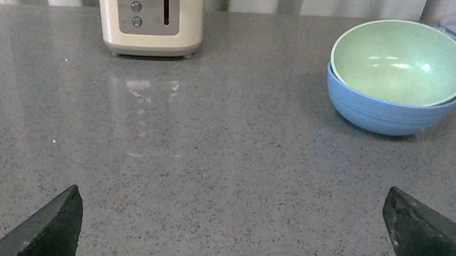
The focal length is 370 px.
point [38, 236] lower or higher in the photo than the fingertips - Lower.
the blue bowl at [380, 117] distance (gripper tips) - 311mm.
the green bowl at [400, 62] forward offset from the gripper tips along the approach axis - 336mm.
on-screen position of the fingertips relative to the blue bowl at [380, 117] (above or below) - Below.
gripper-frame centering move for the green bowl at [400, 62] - 240mm to the right, 85mm down.
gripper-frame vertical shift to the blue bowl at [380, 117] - 104mm down.
